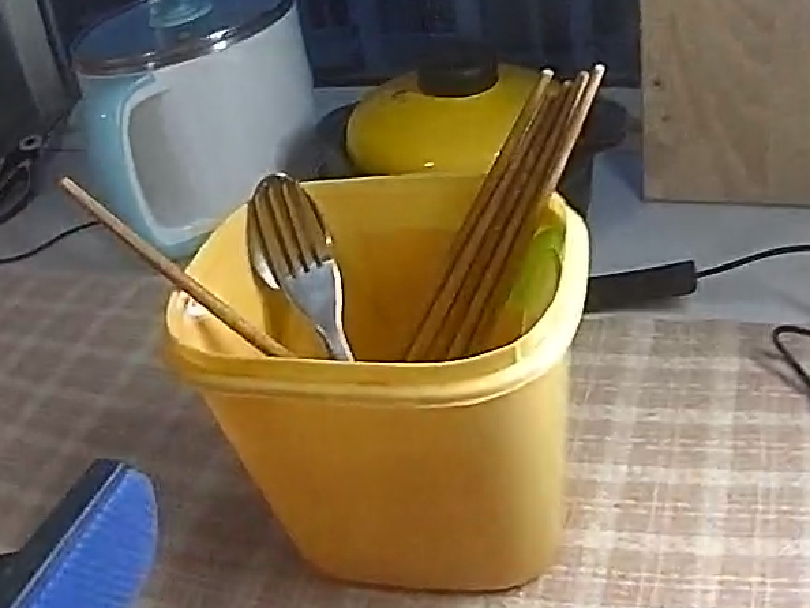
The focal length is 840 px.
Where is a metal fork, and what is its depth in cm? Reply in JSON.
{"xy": [315, 292], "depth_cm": 34.5}
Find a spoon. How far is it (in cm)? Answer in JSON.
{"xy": [272, 231], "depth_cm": 33.7}
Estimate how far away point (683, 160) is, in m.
0.551
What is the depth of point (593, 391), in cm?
42.4
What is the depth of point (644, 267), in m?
0.509
